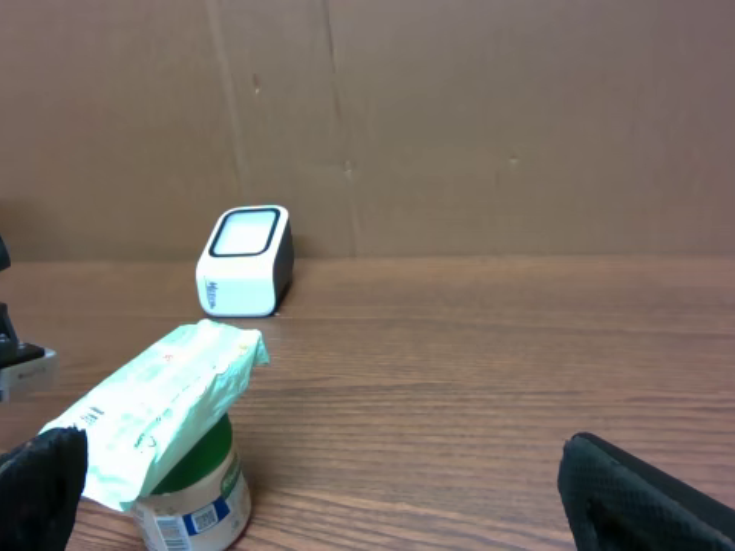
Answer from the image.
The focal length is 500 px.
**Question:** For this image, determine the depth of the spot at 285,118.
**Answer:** Roughly 59.6 centimetres

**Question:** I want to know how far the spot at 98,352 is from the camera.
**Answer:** Roughly 49.6 centimetres

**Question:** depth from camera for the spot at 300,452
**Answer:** Roughly 34.9 centimetres

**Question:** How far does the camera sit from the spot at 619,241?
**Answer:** Roughly 58.2 centimetres

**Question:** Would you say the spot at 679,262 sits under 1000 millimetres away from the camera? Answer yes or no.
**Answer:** Yes

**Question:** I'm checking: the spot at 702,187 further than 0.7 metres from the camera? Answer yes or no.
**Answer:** No

